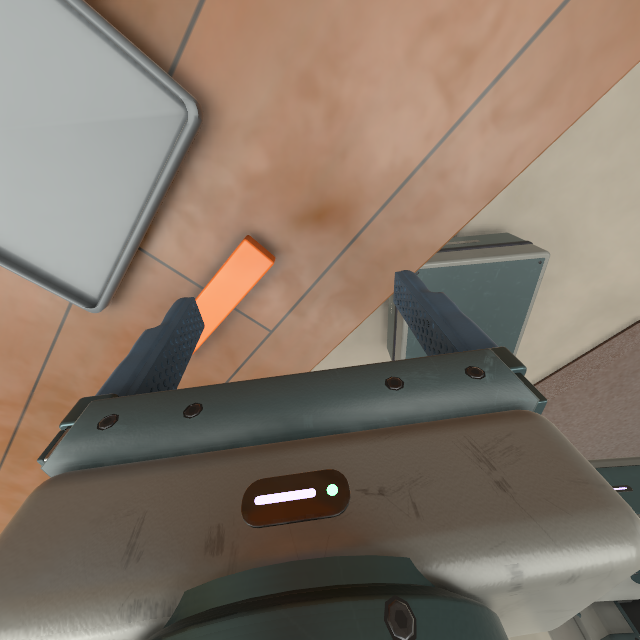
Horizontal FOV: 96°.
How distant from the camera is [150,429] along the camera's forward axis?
6.7cm

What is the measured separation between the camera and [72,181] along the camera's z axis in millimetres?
178

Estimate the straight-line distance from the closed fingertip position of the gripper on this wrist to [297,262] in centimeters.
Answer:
6.0

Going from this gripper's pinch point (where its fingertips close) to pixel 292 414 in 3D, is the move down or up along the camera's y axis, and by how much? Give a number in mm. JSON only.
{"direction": "down", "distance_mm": 34}

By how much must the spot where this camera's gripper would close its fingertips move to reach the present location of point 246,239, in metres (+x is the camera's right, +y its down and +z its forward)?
(-0.037, -0.042, 0.029)

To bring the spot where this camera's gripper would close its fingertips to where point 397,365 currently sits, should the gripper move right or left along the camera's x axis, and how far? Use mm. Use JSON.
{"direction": "right", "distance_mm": 34}

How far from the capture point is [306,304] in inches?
9.15

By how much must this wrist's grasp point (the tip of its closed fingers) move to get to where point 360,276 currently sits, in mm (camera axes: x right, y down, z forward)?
(44, -22, 57)

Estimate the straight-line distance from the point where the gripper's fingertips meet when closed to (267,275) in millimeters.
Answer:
66

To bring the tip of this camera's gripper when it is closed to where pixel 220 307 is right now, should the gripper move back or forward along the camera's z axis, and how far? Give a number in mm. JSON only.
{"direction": "forward", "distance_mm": 55}

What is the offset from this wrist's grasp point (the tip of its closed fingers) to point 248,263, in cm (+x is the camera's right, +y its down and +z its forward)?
(-3.7, -2.8, 3.7)

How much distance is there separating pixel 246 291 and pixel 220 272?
2.2 cm

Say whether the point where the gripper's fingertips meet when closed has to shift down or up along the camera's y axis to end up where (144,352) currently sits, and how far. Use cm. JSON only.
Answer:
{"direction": "down", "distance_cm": 2.5}

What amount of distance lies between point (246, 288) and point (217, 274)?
22mm

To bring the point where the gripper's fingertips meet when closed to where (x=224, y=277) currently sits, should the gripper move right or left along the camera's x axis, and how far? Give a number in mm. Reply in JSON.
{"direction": "left", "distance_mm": 56}

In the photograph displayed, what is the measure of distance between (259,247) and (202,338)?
0.091 meters

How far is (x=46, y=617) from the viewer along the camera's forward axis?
4.1 centimetres

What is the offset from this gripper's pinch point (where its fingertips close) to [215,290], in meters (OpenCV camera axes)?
(-0.064, -0.010, 0.047)

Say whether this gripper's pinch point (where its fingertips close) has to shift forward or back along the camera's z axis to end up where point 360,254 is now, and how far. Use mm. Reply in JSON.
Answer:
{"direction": "forward", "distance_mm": 48}

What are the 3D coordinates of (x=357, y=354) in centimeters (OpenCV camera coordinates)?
(17.8, 16.4, 135.6)
